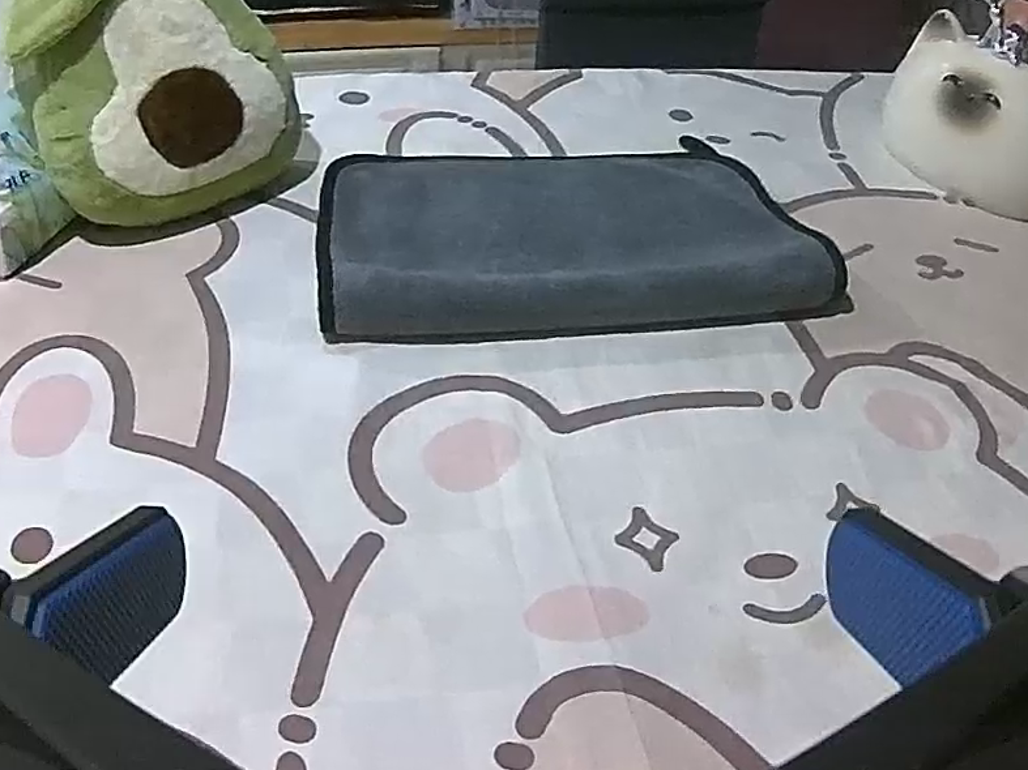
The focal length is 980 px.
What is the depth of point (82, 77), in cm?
54.4
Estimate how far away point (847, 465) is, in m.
0.452
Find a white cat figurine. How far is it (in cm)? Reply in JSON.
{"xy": [985, 127], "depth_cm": 64.4}
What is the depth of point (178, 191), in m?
0.576
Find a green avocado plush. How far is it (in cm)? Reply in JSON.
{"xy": [149, 94], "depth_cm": 55.9}
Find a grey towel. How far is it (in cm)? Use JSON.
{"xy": [574, 244], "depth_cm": 57.6}
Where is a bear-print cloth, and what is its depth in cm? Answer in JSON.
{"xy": [508, 460], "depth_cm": 44.8}
